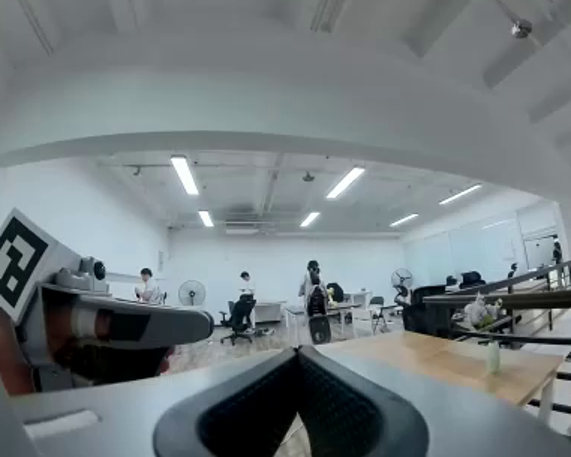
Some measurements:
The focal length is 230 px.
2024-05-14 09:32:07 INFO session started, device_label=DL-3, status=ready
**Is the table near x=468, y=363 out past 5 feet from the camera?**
No.

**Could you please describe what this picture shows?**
A wide-angle view from a gripper shows a bright, white-walled office with desks, chairs, fans and a few people in the background.

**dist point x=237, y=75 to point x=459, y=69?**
About 9.9 feet.

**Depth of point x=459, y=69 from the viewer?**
About 7.4 feet.

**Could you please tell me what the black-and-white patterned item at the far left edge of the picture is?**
A square printed marker

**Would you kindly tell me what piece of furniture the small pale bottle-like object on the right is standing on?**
The light wood-coloured table

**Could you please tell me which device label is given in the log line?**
The device label is DL-3.

